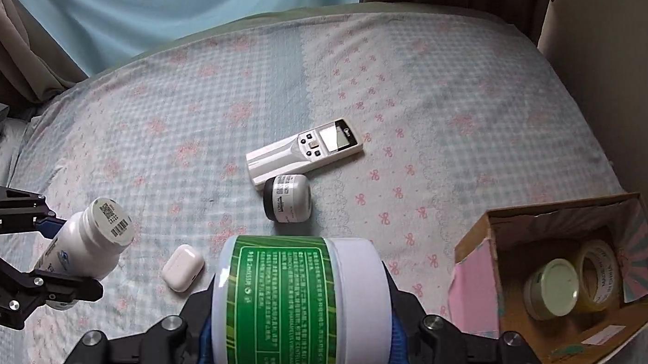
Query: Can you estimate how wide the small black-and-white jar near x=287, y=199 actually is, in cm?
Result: I'd estimate 5.3 cm.
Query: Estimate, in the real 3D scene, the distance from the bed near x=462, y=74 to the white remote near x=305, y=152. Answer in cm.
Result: Best guess: 32.5 cm.
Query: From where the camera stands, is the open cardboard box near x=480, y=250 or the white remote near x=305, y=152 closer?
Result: The open cardboard box, I think.
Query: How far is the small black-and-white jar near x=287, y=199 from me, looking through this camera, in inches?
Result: Depth: 12.1 in.
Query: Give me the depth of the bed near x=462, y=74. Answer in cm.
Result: The camera is 41.2 cm from the bed near x=462, y=74.
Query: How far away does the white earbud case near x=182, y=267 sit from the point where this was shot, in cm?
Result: The white earbud case near x=182, y=267 sits about 31.6 cm away.
